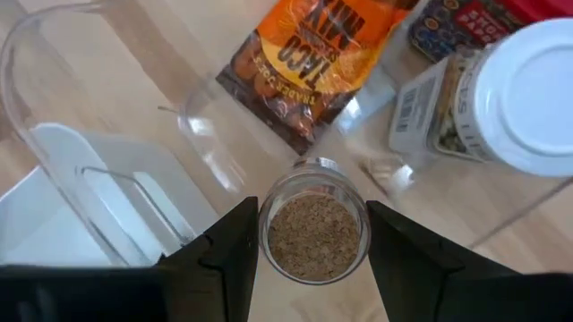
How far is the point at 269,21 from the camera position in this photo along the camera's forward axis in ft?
0.618

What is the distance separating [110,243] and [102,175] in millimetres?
33

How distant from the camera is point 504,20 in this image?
0.122 metres

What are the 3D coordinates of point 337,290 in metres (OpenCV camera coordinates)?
(0.036, 0.090, 0.203)

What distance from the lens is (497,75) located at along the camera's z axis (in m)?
0.082

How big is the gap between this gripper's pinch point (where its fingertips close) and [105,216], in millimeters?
83

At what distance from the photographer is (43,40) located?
219 mm

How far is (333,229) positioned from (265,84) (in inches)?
5.13

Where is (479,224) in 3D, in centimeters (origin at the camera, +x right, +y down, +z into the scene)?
(12.7, 4.1, 18.8)

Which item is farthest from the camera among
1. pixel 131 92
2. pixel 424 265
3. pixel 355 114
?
pixel 131 92

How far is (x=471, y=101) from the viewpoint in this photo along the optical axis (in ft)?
0.281

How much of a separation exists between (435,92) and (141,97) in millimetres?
194

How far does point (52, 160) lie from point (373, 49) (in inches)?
6.76

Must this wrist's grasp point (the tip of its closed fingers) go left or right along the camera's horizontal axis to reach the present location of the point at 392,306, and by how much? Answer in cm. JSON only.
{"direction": "right", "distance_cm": 1.9}

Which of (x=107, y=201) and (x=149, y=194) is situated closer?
(x=107, y=201)

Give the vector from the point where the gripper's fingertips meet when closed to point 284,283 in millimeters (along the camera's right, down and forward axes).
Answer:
(-12, 69, 98)

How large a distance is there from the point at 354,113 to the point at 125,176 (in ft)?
0.456

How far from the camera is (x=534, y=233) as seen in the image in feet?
0.606

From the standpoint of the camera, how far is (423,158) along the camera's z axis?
0.190 metres

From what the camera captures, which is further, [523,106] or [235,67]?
[235,67]

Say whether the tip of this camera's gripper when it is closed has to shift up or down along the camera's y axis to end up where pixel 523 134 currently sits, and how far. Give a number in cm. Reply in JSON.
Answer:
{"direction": "up", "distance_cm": 2.6}

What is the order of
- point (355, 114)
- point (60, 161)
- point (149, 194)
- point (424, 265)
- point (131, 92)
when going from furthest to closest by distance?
point (131, 92), point (355, 114), point (149, 194), point (60, 161), point (424, 265)

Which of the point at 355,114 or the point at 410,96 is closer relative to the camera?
the point at 410,96

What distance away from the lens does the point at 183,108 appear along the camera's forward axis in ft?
0.685

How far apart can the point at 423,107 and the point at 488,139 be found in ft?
0.158

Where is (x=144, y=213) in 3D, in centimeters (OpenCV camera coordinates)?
(-6.5, 2.4, 13.3)

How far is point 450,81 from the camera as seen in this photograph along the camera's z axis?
108 mm
